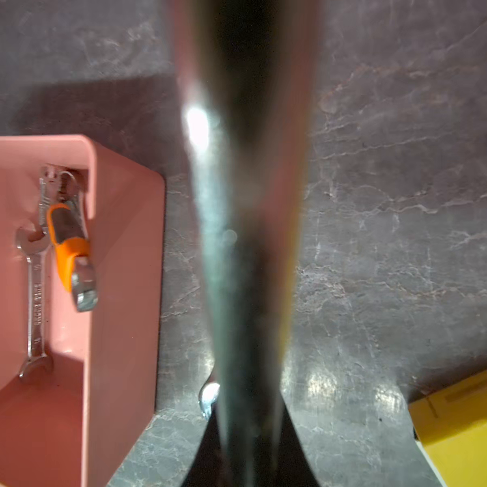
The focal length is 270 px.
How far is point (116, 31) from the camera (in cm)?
24.7
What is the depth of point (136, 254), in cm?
20.4
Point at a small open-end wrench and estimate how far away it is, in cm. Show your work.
Position in the image: (34, 249)
Edges: (33, 241), (35, 378)
Size in the image = sqrt((35 - 33)^2 + (378 - 241)^2) = 137 px
Physical size: about 13.3 cm
Depth = focal length * physical size / size in the image = 270 * 13.3 / 137 = 26.2 cm
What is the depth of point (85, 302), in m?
0.130
